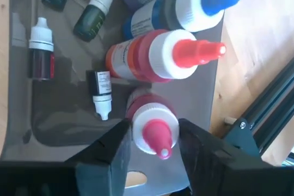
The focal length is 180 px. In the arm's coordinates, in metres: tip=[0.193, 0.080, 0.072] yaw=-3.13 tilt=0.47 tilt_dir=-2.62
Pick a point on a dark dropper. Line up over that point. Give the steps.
Dark dropper: pixel (102, 95)
Spot straight below the gripper: (154, 127)
Offset right in the picture ≈ -0.017 m
Offset up in the picture ≈ 0.012 m
Picture right, in the arm's axes = (cos(yaw), sin(yaw)) = (cos(-3.13), sin(-3.13)) = (-1.000, -0.012)
Picture up, in the arm's axes = (-sin(yaw), cos(yaw)) = (0.012, -1.000)
Move = offset right · picture right + offset up · picture up = -0.017 · (-1.000, -0.012) + 0.012 · (0.012, -1.000) = (0.017, -0.012) m
New position = tip + move = (0.193, 0.080) + (0.017, -0.012) = (0.210, 0.068) m
Distance to move = √(0.017² + (-0.012)²) = 0.021 m
Lined up before the move (within 0.02 m)? 0.021 ≥ 0.02, so no
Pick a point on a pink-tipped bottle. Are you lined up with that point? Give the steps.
Pink-tipped bottle: pixel (150, 128)
Spot straight below the gripper: (154, 127)
Offset right in the picture ≈ -0.010 m
Offset up in the picture ≈ 0.004 m
Picture right, in the arm's axes = (cos(yaw), sin(yaw)) = (cos(-3.13), sin(-3.13)) = (-1.000, -0.012)
Picture up, in the arm's axes = (-sin(yaw), cos(yaw)) = (0.012, -1.000)
Move = offset right · picture right + offset up · picture up = -0.010 · (-1.000, -0.012) + 0.004 · (0.012, -1.000) = (0.010, -0.004) m
New position = tip + move = (0.193, 0.080) + (0.010, -0.004) = (0.203, 0.076) m
Distance to move = √(0.010² + (-0.004)²) = 0.011 m
Lined up (within 0.02 m)? 0.011 < 0.02, so yes
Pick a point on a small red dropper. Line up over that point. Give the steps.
Small red dropper: pixel (41, 51)
Spot straight below the gripper: (154, 127)
Offset right in the picture ≈ -0.063 m
Offset up in the picture ≈ 0.049 m
Picture right, in the arm's axes = (cos(yaw), sin(yaw)) = (cos(-3.13), sin(-3.13)) = (-1.000, -0.012)
Picture up, in the arm's axes = (-sin(yaw), cos(yaw)) = (0.012, -1.000)
Move = offset right · picture right + offset up · picture up = -0.063 · (-1.000, -0.012) + 0.049 · (0.012, -1.000) = (0.064, -0.048) m
New position = tip + move = (0.193, 0.080) + (0.064, -0.048) = (0.257, 0.032) m
Distance to move = √(0.064² + (-0.048)²) = 0.080 m
Lined up before the move (within 0.02 m)? 0.080 ≥ 0.02, so no
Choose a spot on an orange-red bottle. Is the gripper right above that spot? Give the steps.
Orange-red bottle: pixel (153, 54)
Spot straight below the gripper: (154, 127)
Offset right in the picture ≈ -0.004 m
Offset up in the picture ≈ 0.043 m
Picture right, in the arm's axes = (cos(yaw), sin(yaw)) = (cos(-3.13), sin(-3.13)) = (-1.000, -0.012)
Picture up, in the arm's axes = (-sin(yaw), cos(yaw)) = (0.012, -1.000)
Move = offset right · picture right + offset up · picture up = -0.004 · (-1.000, -0.012) + 0.043 · (0.012, -1.000) = (0.005, -0.043) m
New position = tip + move = (0.193, 0.080) + (0.005, -0.043) = (0.198, 0.037) m
Distance to move = √(0.005² + (-0.043)²) = 0.043 m
Lined up (within 0.02 m)? 0.043 ≥ 0.02, so no
